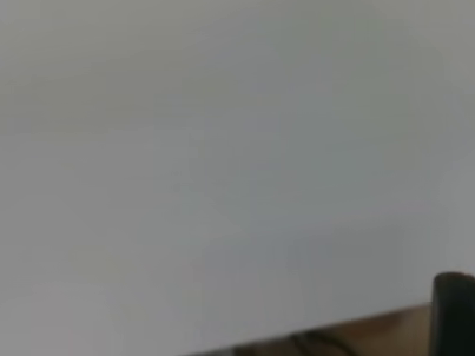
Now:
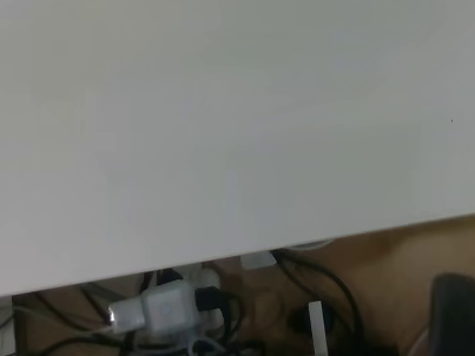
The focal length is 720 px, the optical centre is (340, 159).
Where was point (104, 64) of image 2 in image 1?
[137, 172]
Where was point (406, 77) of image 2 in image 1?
[402, 173]
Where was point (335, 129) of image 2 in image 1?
[342, 221]
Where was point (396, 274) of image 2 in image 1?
[406, 342]
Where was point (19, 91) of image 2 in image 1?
[63, 199]
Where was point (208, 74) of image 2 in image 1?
[228, 178]
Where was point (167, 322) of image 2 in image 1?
out of view
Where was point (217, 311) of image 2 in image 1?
out of view
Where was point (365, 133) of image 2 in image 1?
[369, 225]
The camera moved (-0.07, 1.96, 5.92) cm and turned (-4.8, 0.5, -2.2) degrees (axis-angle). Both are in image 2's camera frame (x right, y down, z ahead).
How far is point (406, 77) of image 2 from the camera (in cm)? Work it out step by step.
In image 1: (402, 173)
Lens distortion: small
Corrected for the turn = (402, 173) rotated by (4.8, -0.5, 2.2) degrees = (396, 115)
Shift in y = 115 - 77 = 38 px
Pixels from centre = 115 - 159 = -44 px
Depth = (focal length * move down - pixels from centre * move ahead) / shift = (720 * 1.96 - (-44) * 5.92) / 38 = (1411.2 - (-260.48)) / 38 = 1671.68 / 38 = 44.0 cm
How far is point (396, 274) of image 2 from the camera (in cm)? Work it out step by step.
In image 1: (406, 342)
Lens distortion: small
Corrected for the turn = (406, 342) rotated by (4.8, -0.5, 2.2) degrees = (393, 281)
Shift in y = 281 - 274 = 7 px, too small to triangulate
Depth by eye ≈ 104.8 cm
